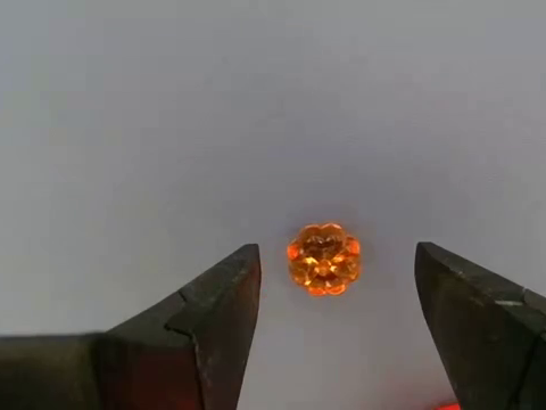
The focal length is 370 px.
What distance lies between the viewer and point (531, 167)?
0.368 feet

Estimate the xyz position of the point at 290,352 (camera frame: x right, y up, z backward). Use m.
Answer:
(0.007, -0.054, -0.136)

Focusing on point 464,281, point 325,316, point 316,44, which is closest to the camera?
point 464,281

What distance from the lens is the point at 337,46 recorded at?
0.352ft

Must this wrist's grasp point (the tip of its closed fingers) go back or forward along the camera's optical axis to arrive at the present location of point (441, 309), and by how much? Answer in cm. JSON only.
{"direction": "back", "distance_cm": 2.1}

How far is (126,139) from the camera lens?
11.9 cm

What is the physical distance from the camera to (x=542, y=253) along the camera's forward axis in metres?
0.119

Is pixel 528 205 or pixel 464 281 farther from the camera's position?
pixel 528 205

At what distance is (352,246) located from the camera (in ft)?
0.391

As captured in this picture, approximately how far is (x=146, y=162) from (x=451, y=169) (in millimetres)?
97

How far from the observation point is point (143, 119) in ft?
0.385

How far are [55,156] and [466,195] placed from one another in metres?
0.133

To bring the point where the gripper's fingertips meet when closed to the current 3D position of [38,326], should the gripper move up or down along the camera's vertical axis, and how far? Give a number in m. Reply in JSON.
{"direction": "down", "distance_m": 0.026}

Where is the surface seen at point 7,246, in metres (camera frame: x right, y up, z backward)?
(-0.090, -0.014, -0.132)

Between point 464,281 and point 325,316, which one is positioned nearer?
point 464,281

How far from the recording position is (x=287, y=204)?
12.1cm

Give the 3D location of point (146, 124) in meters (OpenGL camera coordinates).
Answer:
(-0.039, 0.025, -0.118)

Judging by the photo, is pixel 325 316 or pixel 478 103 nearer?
pixel 478 103

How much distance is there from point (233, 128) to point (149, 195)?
1.40 inches

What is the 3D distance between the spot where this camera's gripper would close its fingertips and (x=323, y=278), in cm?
1.1

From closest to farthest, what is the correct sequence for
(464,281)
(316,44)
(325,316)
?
(464,281) → (316,44) → (325,316)

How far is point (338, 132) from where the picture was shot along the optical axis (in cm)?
11.4

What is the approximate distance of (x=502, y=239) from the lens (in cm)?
11.9

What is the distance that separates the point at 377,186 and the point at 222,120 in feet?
0.174

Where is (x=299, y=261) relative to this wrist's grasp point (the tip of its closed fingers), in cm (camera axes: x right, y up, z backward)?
(-1.0, 0.1, -1.0)

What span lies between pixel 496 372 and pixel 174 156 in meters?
0.102

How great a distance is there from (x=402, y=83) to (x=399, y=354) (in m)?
0.096
